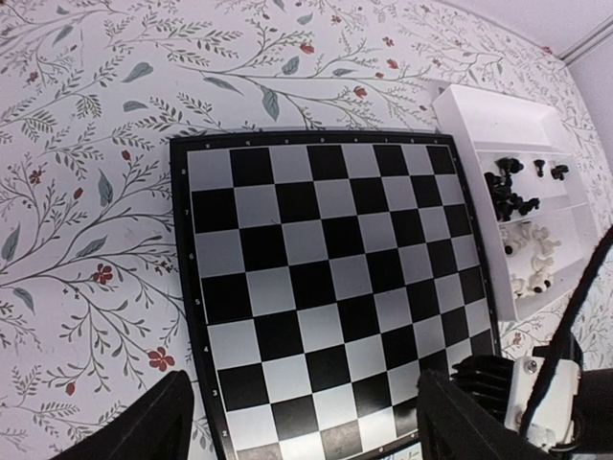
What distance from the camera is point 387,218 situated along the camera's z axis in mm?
269

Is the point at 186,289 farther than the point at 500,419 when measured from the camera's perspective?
Yes

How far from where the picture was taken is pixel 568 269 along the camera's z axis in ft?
1.181

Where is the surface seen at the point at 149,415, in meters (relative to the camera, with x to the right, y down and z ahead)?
(-0.039, 0.048, 0.067)

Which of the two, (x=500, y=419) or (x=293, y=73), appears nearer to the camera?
(x=500, y=419)

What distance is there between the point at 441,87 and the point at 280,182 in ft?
0.855

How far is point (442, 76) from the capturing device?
368 millimetres

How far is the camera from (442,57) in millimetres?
381

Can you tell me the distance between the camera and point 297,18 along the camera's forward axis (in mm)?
322

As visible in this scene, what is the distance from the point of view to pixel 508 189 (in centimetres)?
32.8

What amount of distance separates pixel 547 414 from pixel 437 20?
512 mm

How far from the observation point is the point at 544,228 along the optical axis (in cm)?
34.6

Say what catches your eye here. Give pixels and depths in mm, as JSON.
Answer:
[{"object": "white tray", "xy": [488, 111], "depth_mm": 376}]

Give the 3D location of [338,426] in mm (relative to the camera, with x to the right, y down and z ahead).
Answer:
(26, 152, 215)

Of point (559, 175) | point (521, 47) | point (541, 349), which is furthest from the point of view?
point (521, 47)

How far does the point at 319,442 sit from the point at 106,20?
44.2 centimetres

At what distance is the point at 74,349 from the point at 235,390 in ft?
0.412

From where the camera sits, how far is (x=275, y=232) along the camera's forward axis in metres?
0.239
